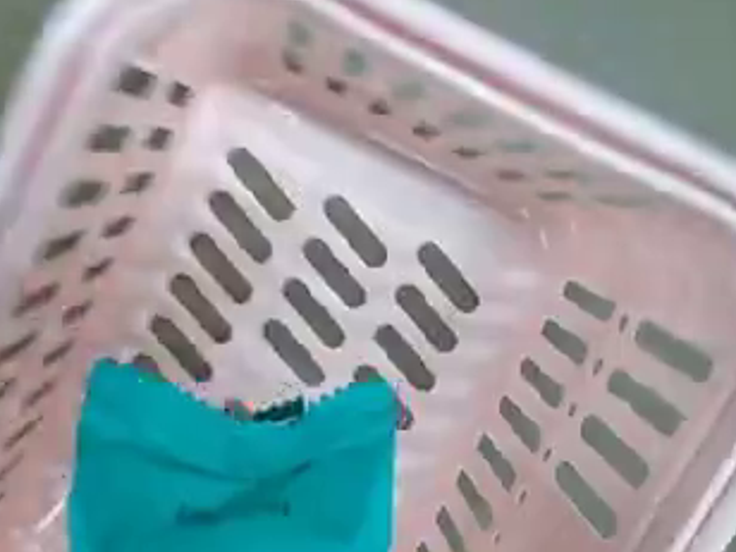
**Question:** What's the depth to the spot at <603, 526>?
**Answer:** ~26.1cm.

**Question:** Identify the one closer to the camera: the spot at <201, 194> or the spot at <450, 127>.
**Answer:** The spot at <450, 127>.

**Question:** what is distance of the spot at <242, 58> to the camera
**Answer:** ~31.9cm.

